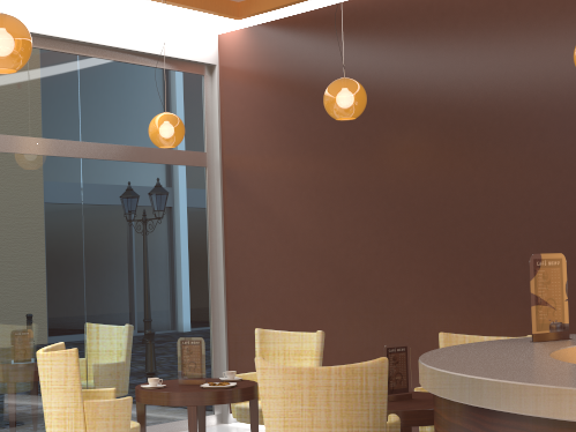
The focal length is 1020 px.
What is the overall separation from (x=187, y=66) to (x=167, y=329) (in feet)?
8.30

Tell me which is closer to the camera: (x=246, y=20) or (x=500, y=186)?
(x=500, y=186)

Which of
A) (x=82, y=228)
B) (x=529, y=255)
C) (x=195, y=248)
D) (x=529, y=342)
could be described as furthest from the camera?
(x=195, y=248)

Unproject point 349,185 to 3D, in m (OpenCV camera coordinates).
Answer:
(0.53, -0.26, 8.98)

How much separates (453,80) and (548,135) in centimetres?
102

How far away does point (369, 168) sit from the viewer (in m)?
8.83

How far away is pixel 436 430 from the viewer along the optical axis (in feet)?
13.2

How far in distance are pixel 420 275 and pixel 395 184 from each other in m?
0.80

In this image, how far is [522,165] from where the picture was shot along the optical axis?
7.74 metres

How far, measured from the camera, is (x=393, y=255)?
8.64 meters

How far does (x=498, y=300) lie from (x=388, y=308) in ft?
3.57

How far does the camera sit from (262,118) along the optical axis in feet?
31.7

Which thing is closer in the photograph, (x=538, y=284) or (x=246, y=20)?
(x=538, y=284)

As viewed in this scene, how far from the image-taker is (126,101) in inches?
363

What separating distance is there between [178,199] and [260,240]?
0.87 meters

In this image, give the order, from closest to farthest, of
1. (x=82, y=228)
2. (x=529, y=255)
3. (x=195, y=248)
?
(x=529, y=255) < (x=82, y=228) < (x=195, y=248)

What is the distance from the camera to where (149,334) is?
364 inches

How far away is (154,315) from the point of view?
9.31 metres

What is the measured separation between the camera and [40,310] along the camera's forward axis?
8.35m

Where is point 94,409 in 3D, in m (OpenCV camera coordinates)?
(-1.24, 1.24, 6.47)

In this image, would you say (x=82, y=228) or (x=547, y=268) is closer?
(x=547, y=268)

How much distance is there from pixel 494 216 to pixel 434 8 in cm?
177

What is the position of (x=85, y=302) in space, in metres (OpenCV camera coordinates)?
(-1.74, 0.74, 8.72)
